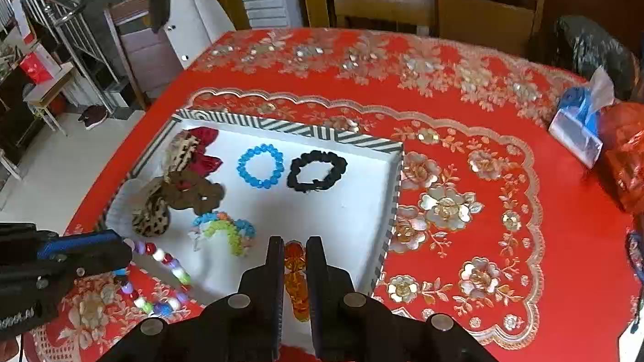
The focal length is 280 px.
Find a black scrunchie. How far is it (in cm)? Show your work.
Position in the image: (317, 155)
Edges: (290, 168), (341, 176)
Size in pixels = √((341 − 290)² + (176 − 168)²) = 52 px
True size ≈ 6.0 cm
Depth = focal length × true size ÷ size in pixels = 280 × 6.0 ÷ 52 = 32.3 cm
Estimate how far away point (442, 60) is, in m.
0.430
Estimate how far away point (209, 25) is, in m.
0.802
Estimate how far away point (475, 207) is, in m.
0.266
